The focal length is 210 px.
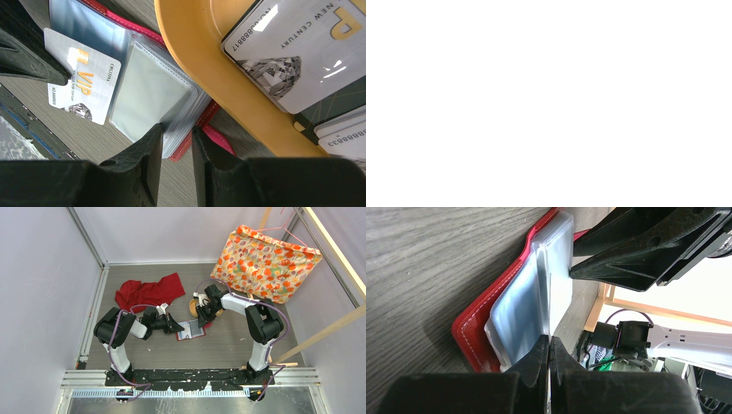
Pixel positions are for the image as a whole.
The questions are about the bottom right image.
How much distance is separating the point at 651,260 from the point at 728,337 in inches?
12.94

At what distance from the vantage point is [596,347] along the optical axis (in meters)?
0.578

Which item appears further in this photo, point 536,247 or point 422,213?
point 536,247

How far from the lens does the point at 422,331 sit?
0.086 metres

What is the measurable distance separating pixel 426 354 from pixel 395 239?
4.8 cm

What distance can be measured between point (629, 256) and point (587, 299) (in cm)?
27.9

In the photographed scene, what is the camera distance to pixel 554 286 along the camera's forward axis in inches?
6.84

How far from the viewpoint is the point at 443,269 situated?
89 mm

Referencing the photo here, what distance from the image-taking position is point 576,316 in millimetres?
374

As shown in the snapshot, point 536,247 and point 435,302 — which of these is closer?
point 435,302

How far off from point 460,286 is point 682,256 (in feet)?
0.545

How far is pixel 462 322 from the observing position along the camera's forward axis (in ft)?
0.312

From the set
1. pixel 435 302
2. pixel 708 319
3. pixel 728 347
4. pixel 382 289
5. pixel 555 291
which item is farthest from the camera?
pixel 708 319

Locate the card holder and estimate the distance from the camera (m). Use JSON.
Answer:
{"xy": [511, 312], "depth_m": 0.118}

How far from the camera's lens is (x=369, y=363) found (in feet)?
0.228

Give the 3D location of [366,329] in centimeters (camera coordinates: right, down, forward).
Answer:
(-5.9, 0.6, 6.6)

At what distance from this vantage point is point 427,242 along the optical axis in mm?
79

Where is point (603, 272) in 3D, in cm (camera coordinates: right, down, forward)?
(5.3, -3.7, 20.0)
